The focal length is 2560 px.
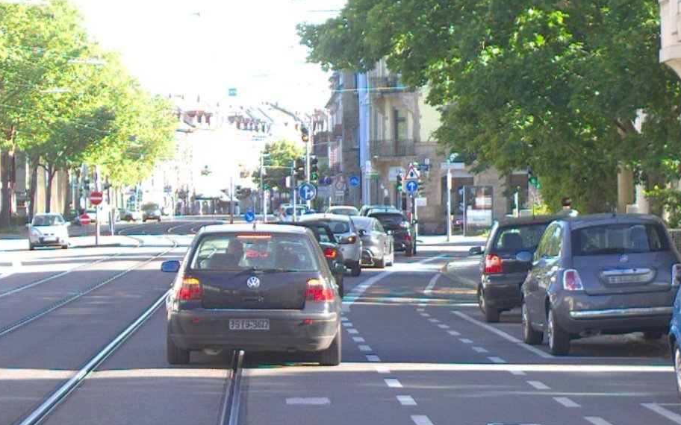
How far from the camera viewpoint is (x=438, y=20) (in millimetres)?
44440

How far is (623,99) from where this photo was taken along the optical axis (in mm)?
42471

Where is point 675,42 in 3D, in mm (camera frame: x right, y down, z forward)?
(5747, -2903, 44055)

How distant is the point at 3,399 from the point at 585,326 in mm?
8725

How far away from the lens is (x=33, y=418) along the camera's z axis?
742 inches

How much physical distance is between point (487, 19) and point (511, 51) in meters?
0.78

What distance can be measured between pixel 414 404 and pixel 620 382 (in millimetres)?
3484

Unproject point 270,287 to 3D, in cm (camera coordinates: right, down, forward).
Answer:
(-65, 70, 2398)

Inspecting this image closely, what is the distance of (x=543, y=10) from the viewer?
44.7 metres

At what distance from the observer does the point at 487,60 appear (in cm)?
4549

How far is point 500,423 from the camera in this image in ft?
60.4

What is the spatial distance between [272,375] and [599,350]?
5.79 m

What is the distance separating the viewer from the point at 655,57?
1647 inches

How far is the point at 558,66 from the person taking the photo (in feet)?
144

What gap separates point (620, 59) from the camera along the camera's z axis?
4302cm

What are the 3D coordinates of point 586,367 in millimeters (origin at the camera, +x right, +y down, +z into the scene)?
(2420, 1516, 25214)
